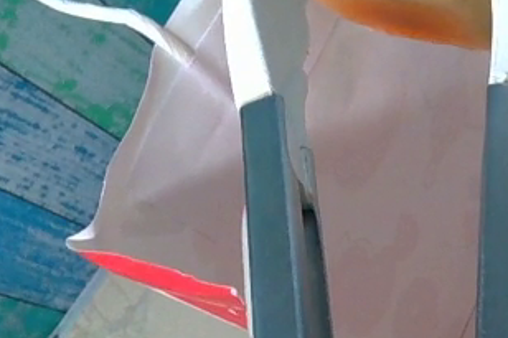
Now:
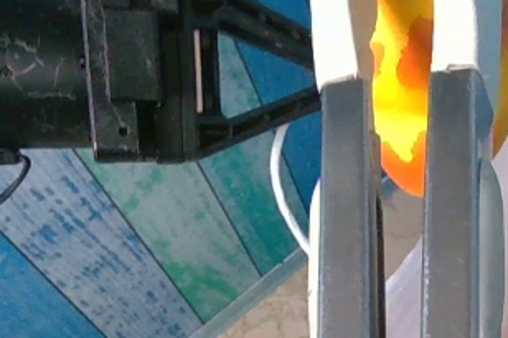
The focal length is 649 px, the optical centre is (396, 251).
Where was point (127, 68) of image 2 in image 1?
moved
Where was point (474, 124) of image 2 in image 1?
moved
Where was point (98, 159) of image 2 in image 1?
moved
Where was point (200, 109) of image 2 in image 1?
moved
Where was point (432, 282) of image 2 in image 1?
moved
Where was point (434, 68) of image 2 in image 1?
moved
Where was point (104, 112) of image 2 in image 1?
moved
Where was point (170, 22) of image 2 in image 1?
out of view
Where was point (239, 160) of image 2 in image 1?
out of view
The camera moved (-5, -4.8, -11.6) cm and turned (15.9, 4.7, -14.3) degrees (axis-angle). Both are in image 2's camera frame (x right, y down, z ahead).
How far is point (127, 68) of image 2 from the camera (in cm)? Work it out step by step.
In image 1: it moved, so can't triangulate
Estimated depth ≈ 19.9 cm
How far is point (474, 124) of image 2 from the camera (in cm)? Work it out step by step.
In image 1: it moved, so can't triangulate
Estimated depth ≈ 9.1 cm
